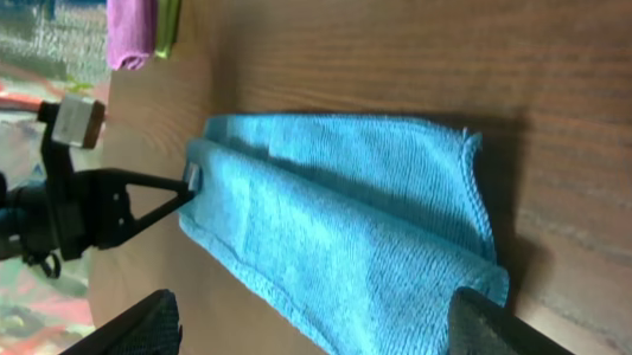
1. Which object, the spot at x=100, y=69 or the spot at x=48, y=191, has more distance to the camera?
The spot at x=100, y=69.
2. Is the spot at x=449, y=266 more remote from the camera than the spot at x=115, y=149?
No.
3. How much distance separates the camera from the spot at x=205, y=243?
0.329 metres.
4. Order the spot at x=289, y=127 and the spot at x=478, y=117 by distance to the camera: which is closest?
The spot at x=478, y=117.
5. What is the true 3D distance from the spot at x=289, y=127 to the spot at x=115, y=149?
0.638 metres.
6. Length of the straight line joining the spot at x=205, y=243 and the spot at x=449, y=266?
0.239 metres.
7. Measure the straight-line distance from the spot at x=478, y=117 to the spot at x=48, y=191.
0.301 metres.
